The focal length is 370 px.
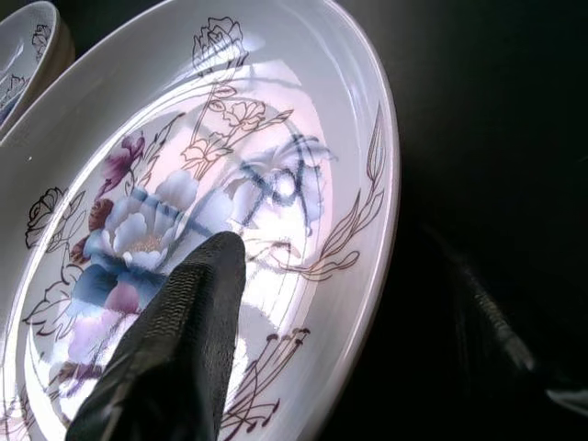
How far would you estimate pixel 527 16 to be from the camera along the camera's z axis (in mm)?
131

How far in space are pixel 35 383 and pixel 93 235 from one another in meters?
0.064

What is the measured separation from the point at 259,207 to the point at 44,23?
0.874 feet

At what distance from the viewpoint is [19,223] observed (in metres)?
0.176

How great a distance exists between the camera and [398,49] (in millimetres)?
145

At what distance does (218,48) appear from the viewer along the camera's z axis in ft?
0.563

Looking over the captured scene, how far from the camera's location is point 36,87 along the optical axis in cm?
21.6

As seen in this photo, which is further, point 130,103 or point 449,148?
point 130,103

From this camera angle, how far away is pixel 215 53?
173mm

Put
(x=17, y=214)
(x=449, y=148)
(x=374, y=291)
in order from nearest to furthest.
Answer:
(x=374, y=291) → (x=449, y=148) → (x=17, y=214)

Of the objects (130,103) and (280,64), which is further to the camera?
(130,103)

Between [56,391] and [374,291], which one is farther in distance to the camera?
[56,391]

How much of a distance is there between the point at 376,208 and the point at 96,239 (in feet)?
0.472

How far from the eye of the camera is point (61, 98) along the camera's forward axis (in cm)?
18.2

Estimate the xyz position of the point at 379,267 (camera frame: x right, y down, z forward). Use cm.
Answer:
(1.7, 1.0, 7.2)

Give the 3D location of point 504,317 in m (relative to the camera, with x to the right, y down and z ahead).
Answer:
(0.037, 0.018, 0.065)

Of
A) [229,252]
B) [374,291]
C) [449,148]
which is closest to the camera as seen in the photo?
[374,291]

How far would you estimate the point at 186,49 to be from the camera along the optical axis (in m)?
0.177

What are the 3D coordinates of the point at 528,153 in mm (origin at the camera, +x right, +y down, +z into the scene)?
(68, -18, 108)

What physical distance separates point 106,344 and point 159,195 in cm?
6.6

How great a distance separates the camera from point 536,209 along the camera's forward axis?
100 mm

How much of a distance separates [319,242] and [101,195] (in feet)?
0.418
